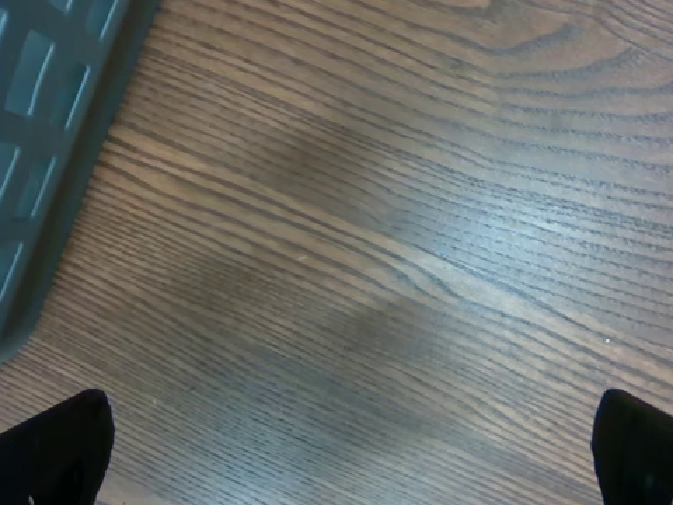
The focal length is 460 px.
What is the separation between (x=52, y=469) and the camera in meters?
0.079

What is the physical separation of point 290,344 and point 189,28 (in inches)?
6.31

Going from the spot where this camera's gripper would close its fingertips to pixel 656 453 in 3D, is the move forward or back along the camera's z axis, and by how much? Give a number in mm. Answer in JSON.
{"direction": "back", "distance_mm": 27}

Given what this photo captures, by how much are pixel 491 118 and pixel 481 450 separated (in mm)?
155

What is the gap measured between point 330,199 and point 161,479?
0.160m

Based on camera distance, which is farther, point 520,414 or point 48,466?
point 520,414

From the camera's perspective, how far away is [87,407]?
8.9 cm

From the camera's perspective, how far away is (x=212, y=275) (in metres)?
0.221

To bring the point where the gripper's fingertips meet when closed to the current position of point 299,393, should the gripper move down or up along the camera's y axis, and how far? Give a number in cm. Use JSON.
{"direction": "down", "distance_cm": 3.4}

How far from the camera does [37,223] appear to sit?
18.2cm

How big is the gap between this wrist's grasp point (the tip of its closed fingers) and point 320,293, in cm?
12.3

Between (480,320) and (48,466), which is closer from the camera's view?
(48,466)

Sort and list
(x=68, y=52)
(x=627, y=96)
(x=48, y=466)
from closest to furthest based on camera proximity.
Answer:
(x=48, y=466) < (x=68, y=52) < (x=627, y=96)

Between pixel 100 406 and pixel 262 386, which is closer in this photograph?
pixel 100 406

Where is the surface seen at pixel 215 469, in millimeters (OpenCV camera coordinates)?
(-59, 106, 222)

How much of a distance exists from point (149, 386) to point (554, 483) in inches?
7.84

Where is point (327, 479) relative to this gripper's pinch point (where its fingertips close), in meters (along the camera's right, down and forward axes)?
(-0.005, 0.075, 0.122)

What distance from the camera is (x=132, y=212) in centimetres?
22.5

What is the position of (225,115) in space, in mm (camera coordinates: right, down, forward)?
(-54, -66, 220)

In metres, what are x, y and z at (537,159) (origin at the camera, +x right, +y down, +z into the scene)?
(0.093, -0.043, 0.208)

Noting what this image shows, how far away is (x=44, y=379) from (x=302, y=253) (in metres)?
0.145

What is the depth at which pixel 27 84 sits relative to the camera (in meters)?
0.148

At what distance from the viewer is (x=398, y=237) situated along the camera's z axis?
8.40 inches

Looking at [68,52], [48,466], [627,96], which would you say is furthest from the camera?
[627,96]

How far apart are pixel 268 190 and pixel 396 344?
0.312ft

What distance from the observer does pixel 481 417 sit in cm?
21.1

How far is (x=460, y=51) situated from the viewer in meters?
0.210
